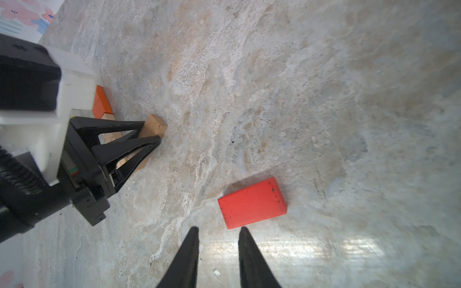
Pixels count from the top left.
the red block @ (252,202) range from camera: 15 centimetres.
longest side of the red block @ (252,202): 6 centimetres.
